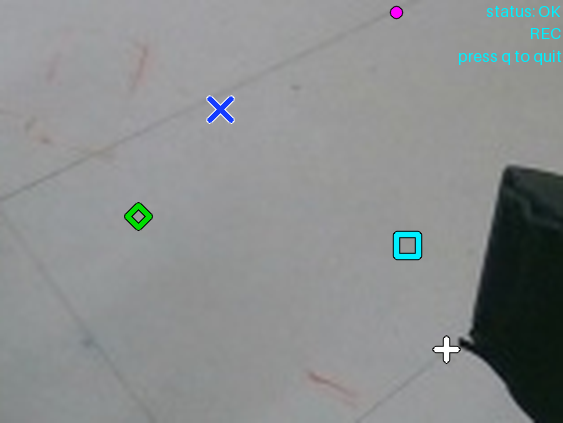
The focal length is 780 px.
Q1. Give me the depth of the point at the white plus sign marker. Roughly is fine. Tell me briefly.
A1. Looks like 20 cm.

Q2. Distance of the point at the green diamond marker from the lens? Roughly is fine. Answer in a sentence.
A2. The point at the green diamond marker sits about 19 cm away.

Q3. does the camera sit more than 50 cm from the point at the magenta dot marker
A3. no

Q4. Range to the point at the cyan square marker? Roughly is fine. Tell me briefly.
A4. 21 cm.

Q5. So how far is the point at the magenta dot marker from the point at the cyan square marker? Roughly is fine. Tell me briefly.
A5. Looks like 9 cm.

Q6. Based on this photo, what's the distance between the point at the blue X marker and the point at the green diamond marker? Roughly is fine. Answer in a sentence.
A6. It comes to 4 cm.

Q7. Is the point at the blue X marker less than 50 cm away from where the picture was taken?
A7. yes

